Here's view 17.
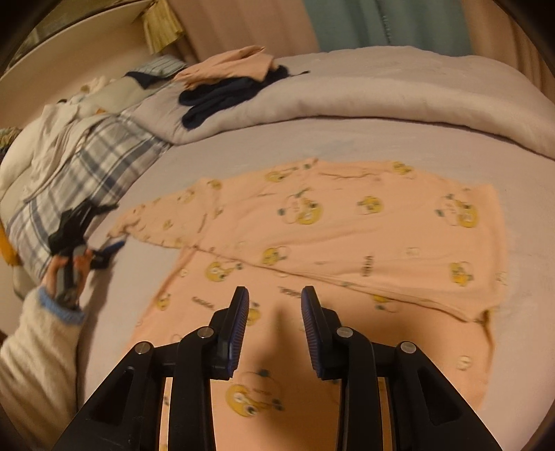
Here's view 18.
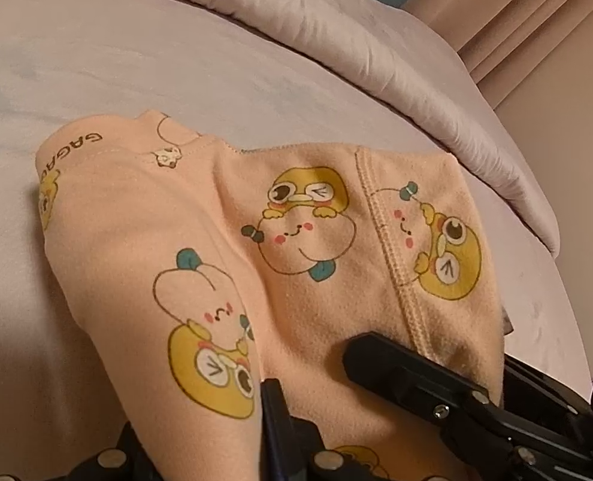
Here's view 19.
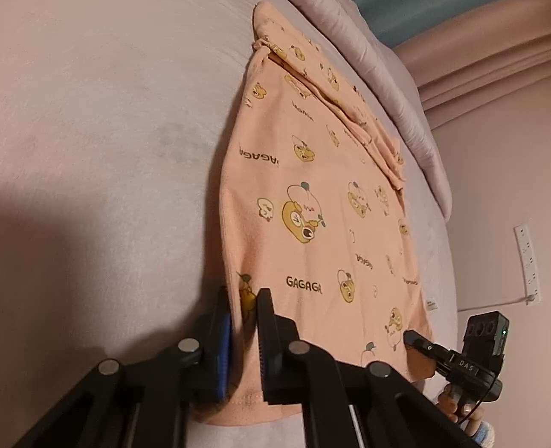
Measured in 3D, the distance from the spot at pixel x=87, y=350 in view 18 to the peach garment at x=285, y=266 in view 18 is 0.083 m.
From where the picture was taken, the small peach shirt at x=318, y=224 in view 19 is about 0.187 m away.
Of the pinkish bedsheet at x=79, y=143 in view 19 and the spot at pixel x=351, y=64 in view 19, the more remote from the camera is the spot at pixel x=351, y=64 in view 19.
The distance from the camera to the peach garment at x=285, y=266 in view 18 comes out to 0.147 m.
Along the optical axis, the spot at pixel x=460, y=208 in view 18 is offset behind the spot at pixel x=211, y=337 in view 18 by 0.080 m.
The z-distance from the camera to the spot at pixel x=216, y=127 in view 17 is 0.412 m.
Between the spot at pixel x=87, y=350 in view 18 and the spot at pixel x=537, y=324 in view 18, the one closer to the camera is the spot at pixel x=87, y=350 in view 18.
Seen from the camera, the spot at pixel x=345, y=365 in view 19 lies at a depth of 0.075 m.
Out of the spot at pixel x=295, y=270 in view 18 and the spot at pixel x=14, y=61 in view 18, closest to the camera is the spot at pixel x=295, y=270 in view 18.
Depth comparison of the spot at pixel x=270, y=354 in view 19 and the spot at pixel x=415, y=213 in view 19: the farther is the spot at pixel x=415, y=213 in view 19.
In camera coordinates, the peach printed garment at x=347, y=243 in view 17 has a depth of 0.162 m.
